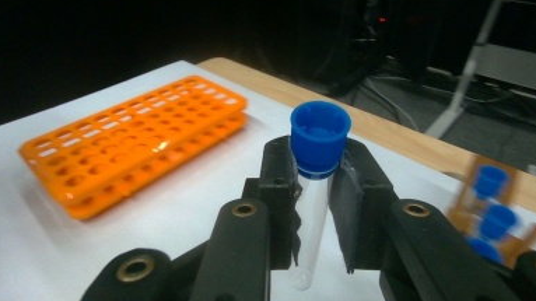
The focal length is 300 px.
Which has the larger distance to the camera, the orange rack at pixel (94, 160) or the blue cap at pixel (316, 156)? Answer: the orange rack
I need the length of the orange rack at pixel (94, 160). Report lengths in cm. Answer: roughly 23.8cm
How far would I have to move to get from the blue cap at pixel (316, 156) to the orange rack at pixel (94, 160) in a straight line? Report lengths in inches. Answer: roughly 12.6in
